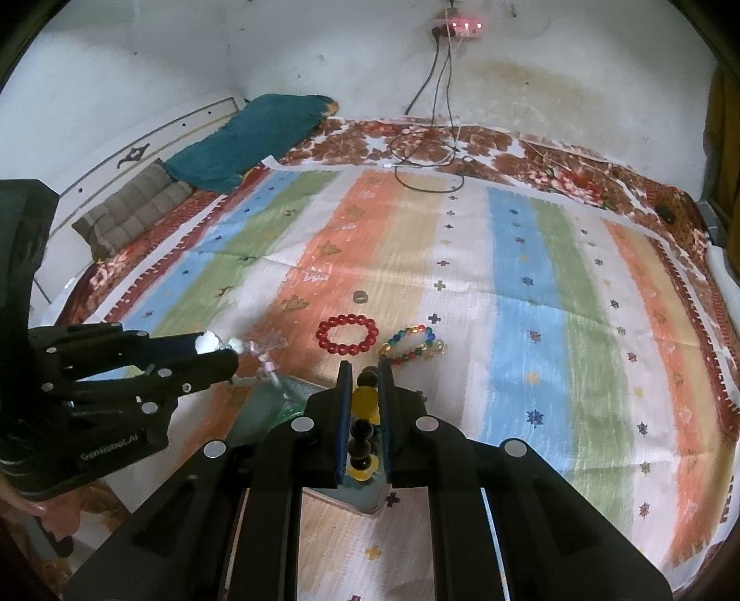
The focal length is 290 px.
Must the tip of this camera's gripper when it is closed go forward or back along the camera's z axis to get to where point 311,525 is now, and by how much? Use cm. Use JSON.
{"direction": "forward", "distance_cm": 6.7}

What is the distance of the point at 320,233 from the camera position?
50.6 centimetres

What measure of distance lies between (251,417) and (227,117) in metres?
1.241

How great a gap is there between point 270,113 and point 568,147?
41.52 inches

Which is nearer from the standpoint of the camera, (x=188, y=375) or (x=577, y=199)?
(x=188, y=375)

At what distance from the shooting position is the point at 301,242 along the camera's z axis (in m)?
0.489

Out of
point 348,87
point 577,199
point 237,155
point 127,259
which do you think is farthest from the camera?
point 348,87

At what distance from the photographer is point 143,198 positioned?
1.991ft

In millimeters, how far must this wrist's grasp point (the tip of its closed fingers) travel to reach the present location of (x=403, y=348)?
214

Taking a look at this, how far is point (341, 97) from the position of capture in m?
0.894

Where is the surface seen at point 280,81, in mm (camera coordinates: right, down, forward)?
(-374, -930, 883)

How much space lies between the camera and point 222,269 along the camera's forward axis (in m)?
0.458

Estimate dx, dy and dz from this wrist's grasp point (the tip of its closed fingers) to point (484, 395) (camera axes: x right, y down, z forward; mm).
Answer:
(126, 66, 155)

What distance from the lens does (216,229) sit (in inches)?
21.94

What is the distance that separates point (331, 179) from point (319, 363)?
20.34 inches

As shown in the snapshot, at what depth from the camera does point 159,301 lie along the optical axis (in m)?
0.409

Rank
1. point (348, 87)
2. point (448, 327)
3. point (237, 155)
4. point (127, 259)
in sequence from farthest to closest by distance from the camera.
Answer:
point (348, 87) > point (237, 155) > point (127, 259) > point (448, 327)

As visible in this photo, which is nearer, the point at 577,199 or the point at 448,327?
the point at 448,327

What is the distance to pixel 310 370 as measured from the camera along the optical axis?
32.1 centimetres

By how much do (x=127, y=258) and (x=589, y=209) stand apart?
1195 millimetres

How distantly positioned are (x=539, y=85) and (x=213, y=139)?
1.102 meters

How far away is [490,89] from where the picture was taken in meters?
0.695

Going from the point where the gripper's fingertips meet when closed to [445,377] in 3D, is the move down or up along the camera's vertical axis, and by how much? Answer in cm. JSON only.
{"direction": "down", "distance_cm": 4.8}

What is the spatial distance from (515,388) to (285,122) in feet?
3.281

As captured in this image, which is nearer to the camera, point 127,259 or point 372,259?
point 372,259

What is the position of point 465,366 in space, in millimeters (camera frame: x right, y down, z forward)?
(111, 74, 311)

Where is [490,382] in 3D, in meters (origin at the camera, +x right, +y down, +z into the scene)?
(0.137, 0.091, 0.295)
